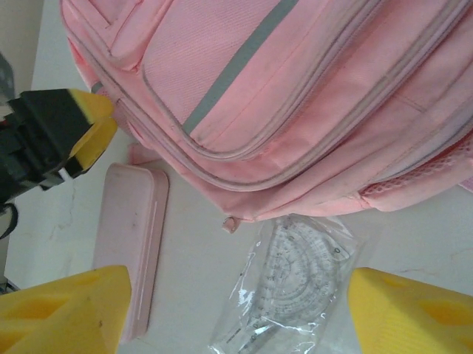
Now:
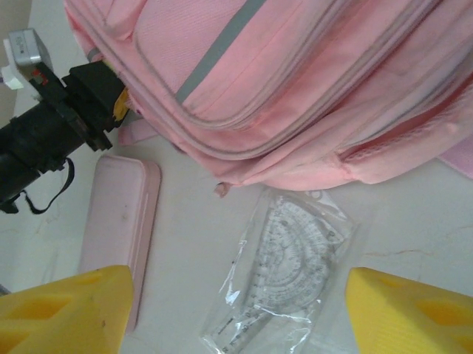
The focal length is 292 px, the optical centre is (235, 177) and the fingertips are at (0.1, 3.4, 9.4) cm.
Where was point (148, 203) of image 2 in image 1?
[157, 211]
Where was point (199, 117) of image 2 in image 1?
[207, 148]
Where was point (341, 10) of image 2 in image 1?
[348, 40]
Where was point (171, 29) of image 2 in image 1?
[177, 60]
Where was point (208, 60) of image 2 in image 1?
[215, 90]
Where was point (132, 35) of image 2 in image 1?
[138, 66]
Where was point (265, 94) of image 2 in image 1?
[274, 124]
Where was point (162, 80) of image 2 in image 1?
[168, 111]
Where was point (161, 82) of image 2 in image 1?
[168, 113]
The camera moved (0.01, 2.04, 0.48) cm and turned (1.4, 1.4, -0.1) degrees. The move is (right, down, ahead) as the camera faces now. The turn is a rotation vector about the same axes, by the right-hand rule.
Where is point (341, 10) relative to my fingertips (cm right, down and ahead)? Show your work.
In image 1: (348, 40)
Lens distortion: small
With the camera's turn undone = (348, 40) rotated by (-1.4, -1.4, 0.1) degrees = (339, 50)
Parallax in y = 50 − 10 = 40 px
Pixels from centre = 50 − 177 = -127 px
Depth = (focal length × move down − pixels from centre × move ahead) ÷ parallax = (292 × 2.04 − (-127) × 0.48) ÷ 40 = (595.68 − (-60.96)) ÷ 40 = 656.64 ÷ 40 = 16.4 cm
Right of the camera = (x − centre x) × depth ÷ focal length = (341 − 235) × 16.4 ÷ 292 = 6.0 cm
Down from the camera = (y − centre y) × depth ÷ focal length = (10 − 177) × 16.4 ÷ 292 = -9.4 cm
From the fingertips = (right, down, depth) − fingertips = (6.0, -9.4, 16.4) − (0.1, 3.4, 9.4) = (5.9, -12.8, 7.0) cm
Between the fingers? no
